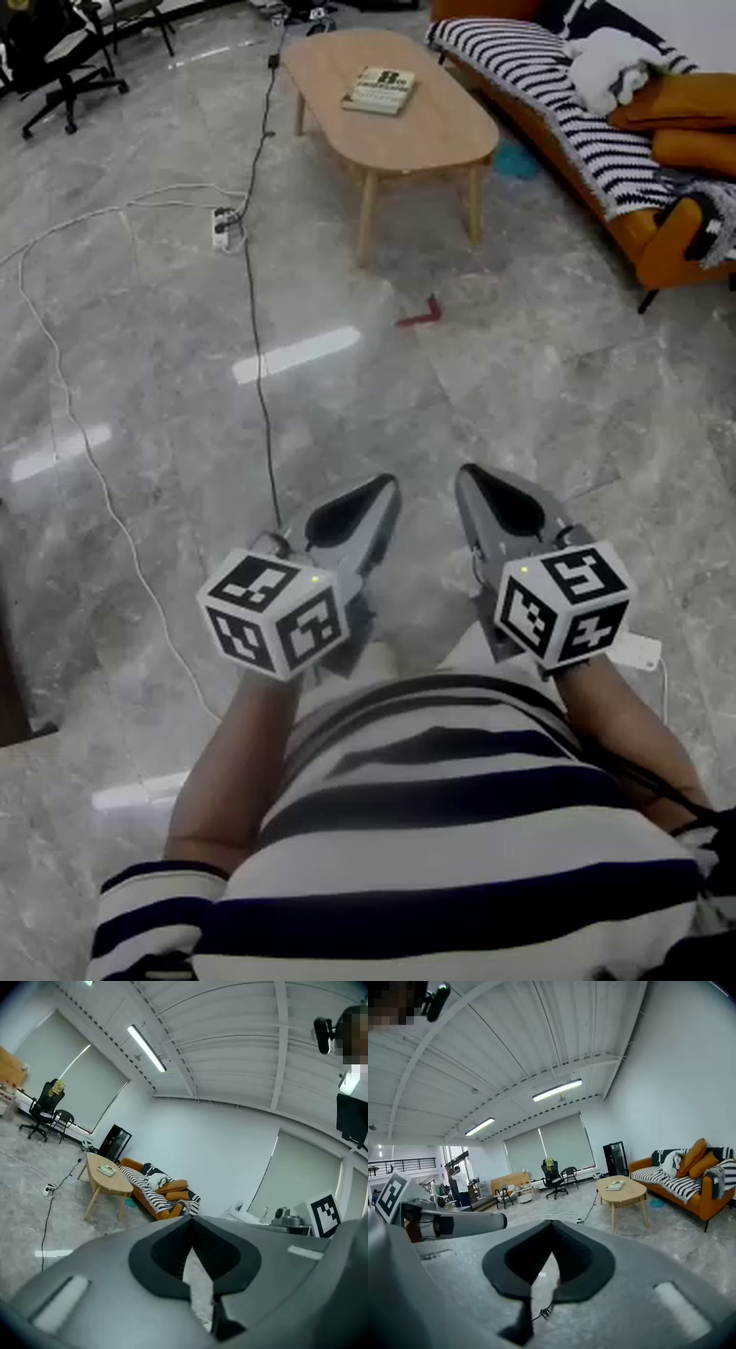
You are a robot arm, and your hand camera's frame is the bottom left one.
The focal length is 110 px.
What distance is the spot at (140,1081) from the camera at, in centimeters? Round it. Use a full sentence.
From the lens, the spot at (140,1081) is about 299 cm away.
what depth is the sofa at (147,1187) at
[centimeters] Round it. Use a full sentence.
The estimated depth of the sofa at (147,1187) from the camera is 164 cm.
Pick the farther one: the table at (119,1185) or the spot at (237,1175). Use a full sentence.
Measured from the camera, the farther of the table at (119,1185) and the spot at (237,1175) is the spot at (237,1175).
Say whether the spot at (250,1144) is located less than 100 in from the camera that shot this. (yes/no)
yes
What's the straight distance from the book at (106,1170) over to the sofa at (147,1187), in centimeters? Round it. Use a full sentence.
The distance separating the book at (106,1170) and the sofa at (147,1187) is roughly 68 cm.
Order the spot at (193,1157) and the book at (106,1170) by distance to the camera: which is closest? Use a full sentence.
Looking at the spot at (193,1157) and the book at (106,1170), what sits nearer the lens is the book at (106,1170).
